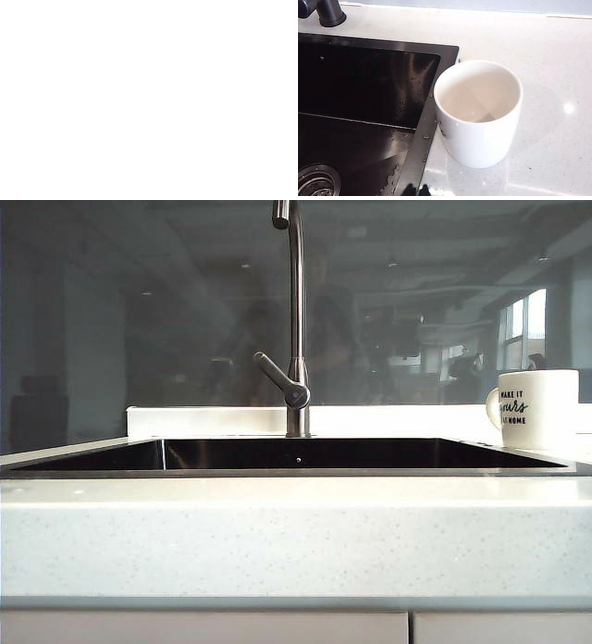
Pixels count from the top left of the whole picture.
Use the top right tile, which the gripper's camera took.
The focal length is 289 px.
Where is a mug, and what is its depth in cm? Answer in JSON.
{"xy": [480, 112], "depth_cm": 36.0}
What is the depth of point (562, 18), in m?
0.502
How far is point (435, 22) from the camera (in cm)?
52.0
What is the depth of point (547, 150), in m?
0.331
